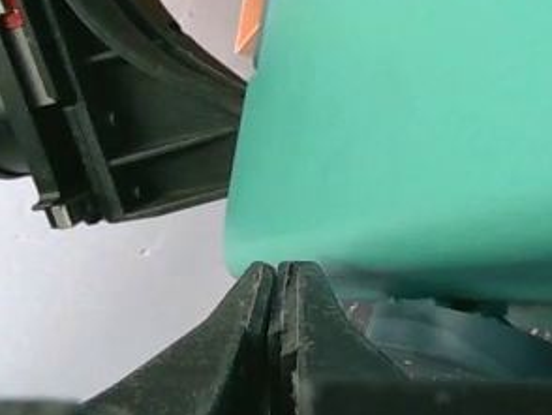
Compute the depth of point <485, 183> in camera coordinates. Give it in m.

0.101

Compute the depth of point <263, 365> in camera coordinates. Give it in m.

0.094

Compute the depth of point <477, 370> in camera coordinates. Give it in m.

0.139

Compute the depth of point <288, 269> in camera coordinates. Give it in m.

0.137

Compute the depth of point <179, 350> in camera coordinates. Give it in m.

0.097

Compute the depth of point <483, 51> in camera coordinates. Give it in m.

0.107

